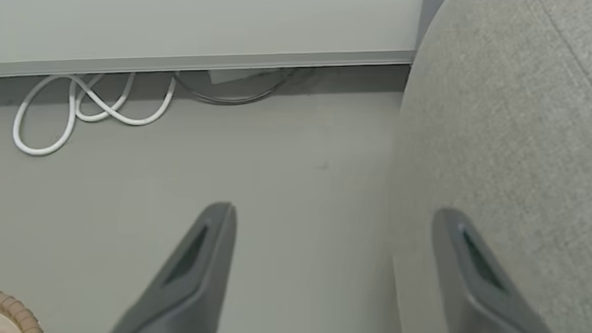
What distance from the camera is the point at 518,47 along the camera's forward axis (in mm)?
209

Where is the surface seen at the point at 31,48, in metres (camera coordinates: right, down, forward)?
(-0.308, -0.137, 0.612)

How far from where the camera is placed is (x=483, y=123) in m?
0.212

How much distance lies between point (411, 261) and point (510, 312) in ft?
0.748

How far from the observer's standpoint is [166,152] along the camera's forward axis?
62.9 centimetres

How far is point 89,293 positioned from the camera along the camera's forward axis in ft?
1.628

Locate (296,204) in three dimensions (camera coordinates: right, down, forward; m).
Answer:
(0.000, 0.043, 0.566)

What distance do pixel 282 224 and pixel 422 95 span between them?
286 mm

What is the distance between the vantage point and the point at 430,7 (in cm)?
58.4

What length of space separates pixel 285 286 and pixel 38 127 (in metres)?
0.396

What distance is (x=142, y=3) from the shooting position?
575 millimetres

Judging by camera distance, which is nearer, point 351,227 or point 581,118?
point 581,118

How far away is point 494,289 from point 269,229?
0.472 m

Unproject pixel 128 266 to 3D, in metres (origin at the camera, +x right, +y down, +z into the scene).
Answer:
(-0.169, 0.102, 0.516)

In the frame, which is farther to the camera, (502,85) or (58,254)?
(58,254)

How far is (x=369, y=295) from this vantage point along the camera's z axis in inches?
19.03

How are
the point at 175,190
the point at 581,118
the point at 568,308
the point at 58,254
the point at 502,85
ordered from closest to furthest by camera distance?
the point at 568,308, the point at 581,118, the point at 502,85, the point at 58,254, the point at 175,190

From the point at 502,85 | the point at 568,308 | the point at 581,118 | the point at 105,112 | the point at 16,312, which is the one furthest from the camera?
the point at 105,112

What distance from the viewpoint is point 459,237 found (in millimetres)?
89

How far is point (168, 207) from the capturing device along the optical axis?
56.9 centimetres

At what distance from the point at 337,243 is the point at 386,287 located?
72 millimetres

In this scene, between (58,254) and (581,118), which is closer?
(581,118)

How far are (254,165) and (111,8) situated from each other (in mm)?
234
